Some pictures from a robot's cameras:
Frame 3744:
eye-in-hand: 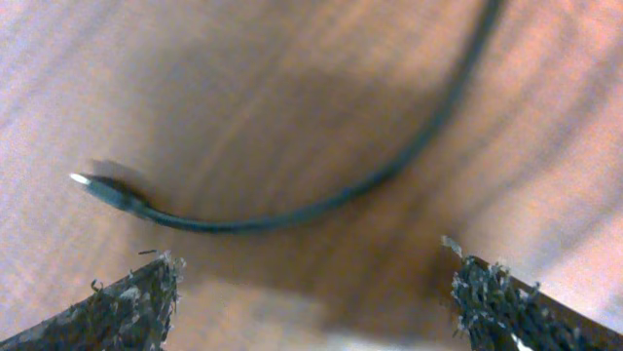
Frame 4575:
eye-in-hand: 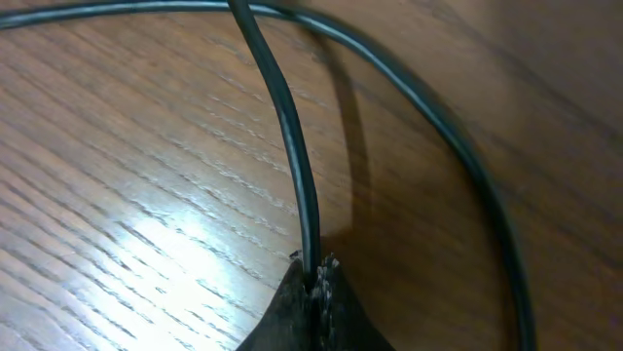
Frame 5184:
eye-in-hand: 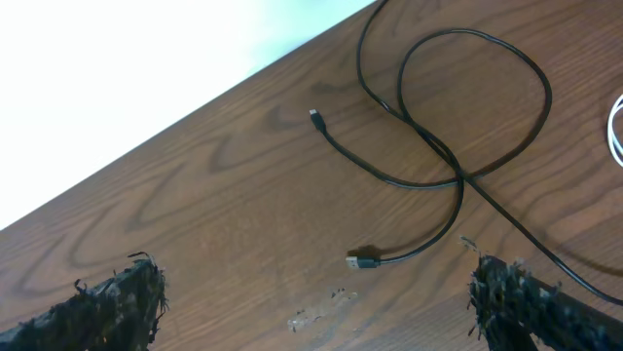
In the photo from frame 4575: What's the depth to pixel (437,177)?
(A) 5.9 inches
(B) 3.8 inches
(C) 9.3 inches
(B)

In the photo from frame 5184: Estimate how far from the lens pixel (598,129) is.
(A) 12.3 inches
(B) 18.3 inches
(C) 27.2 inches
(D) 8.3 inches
(A)

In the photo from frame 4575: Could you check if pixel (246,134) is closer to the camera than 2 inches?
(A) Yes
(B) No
(B)

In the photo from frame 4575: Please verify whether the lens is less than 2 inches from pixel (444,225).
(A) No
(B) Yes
(A)

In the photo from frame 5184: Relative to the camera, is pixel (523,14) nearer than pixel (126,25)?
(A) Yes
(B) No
(B)

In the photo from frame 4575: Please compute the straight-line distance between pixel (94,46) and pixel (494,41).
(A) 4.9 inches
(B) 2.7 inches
(A)

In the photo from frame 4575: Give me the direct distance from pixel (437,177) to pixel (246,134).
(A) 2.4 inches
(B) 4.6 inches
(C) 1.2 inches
(A)

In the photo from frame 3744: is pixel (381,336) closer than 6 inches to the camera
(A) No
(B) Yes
(B)

